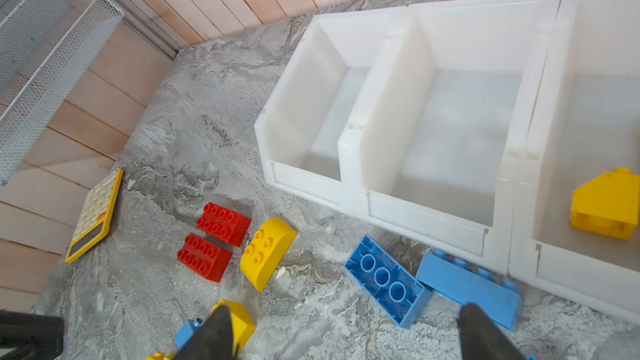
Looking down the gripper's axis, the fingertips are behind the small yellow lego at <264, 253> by 181 millimeters.
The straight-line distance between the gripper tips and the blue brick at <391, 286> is 167 millimeters.
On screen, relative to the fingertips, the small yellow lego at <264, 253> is higher.
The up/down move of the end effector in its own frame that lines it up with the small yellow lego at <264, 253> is 159 millimeters down.
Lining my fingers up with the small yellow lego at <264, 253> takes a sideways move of 77 millimeters left.
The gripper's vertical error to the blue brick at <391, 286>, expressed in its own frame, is 120 millimeters down.
